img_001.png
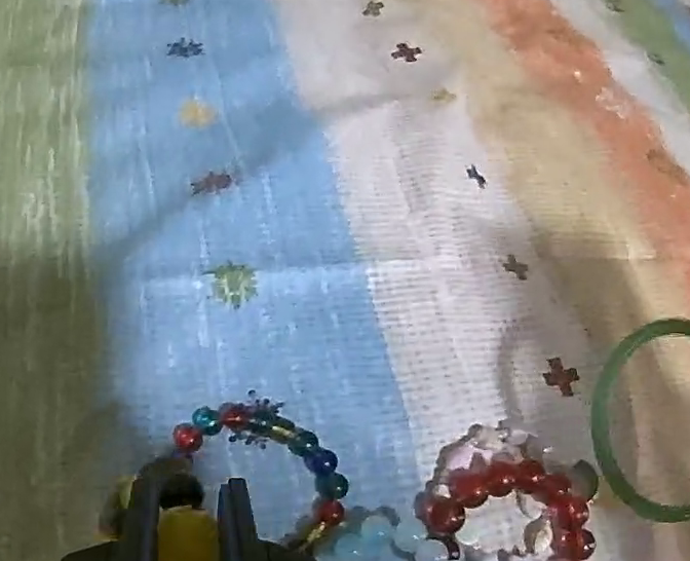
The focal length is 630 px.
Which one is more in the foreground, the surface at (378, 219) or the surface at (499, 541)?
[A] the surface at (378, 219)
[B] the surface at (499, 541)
[B] the surface at (499, 541)

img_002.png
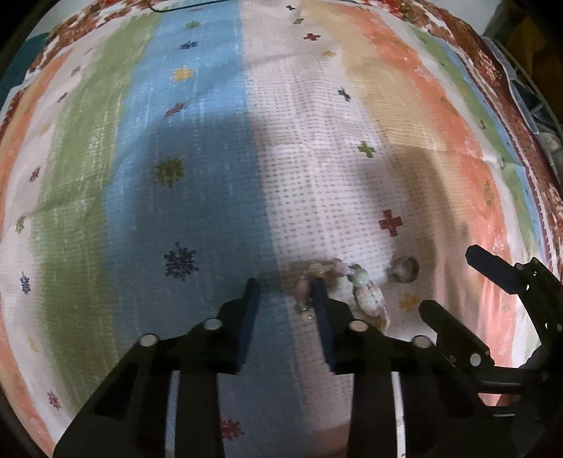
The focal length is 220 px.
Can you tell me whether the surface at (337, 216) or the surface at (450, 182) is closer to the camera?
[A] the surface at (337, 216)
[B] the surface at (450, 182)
[A] the surface at (337, 216)

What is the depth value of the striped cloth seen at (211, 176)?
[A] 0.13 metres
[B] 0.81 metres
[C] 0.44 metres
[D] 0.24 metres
[A] 0.13 metres

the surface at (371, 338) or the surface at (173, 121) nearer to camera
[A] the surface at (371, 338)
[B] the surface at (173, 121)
[A] the surface at (371, 338)

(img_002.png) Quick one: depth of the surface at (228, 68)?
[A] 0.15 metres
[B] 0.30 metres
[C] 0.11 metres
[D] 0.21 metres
[A] 0.15 metres

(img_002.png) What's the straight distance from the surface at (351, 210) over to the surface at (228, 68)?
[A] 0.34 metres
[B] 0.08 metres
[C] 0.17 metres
[C] 0.17 metres

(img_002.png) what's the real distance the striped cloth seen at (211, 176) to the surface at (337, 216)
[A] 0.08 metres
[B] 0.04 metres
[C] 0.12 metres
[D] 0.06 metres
[A] 0.08 metres

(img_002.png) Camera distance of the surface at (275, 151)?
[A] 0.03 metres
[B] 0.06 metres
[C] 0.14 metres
[C] 0.14 metres

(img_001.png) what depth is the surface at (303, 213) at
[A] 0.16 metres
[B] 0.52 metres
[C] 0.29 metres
[C] 0.29 metres

